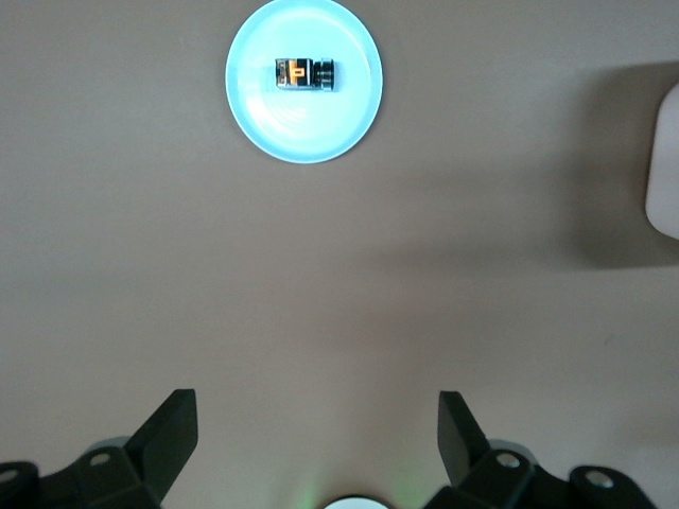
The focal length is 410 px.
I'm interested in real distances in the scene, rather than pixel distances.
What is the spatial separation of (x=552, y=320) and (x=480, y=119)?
0.983 ft

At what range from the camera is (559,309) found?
22.67 inches

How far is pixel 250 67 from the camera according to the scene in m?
0.491

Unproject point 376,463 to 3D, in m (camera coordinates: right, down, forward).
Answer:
(0.053, 0.328, 0.655)

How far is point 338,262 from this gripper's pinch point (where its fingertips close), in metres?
0.402

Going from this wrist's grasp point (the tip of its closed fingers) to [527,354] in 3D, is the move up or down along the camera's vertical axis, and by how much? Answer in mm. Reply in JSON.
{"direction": "down", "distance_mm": 77}

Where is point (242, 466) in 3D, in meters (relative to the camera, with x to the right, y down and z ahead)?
(-0.162, 0.335, 0.660)

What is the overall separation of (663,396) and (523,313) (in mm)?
262

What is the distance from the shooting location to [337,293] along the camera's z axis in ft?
1.884

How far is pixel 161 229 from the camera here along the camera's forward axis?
55.3cm

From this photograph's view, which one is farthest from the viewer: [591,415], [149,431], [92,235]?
[591,415]

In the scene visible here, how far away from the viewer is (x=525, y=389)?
2.009ft

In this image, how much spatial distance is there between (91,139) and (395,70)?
393 mm

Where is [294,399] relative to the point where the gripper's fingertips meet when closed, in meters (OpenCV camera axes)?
(-0.063, 0.151, 0.459)

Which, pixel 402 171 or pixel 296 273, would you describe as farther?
pixel 296 273

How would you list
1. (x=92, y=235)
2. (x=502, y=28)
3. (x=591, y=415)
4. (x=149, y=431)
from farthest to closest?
(x=591, y=415) > (x=92, y=235) > (x=502, y=28) > (x=149, y=431)

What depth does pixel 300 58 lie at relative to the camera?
1.510 ft

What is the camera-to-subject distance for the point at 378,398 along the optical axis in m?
0.621

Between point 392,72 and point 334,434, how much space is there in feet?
1.722

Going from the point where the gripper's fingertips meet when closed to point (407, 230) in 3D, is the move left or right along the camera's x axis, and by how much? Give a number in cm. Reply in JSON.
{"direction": "right", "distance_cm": 9.7}

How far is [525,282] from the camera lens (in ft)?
1.857

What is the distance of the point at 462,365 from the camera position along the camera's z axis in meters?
0.603

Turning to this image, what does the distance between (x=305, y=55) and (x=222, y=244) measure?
0.262 meters

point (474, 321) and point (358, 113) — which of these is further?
point (474, 321)

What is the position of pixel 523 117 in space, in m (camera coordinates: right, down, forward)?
(0.224, -0.176, 0.507)

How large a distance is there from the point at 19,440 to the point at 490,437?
0.745 meters

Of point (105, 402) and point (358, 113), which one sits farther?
point (105, 402)
